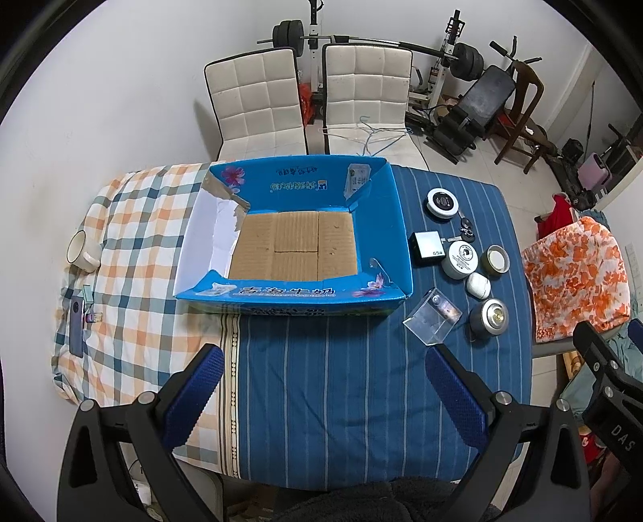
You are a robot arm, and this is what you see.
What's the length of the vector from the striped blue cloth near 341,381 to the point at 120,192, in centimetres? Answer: About 75.9 cm.
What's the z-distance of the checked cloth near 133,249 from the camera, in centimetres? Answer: I'd estimate 46.5 cm.
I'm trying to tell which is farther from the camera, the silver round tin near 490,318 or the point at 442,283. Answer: Farther: the point at 442,283
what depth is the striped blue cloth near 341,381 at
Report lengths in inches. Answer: 14.8 in or so.
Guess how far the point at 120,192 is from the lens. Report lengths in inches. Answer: The depth is 20.1 in.
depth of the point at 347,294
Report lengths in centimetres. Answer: The point at 347,294 sits about 33.7 cm away.
